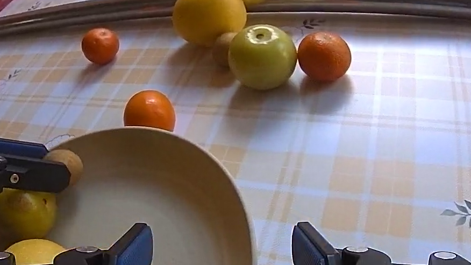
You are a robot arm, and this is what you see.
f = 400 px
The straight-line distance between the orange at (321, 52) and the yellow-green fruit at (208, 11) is 100 mm.
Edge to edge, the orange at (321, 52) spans 38 mm.
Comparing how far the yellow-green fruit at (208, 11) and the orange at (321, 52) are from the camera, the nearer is the orange.
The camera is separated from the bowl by 252 mm.
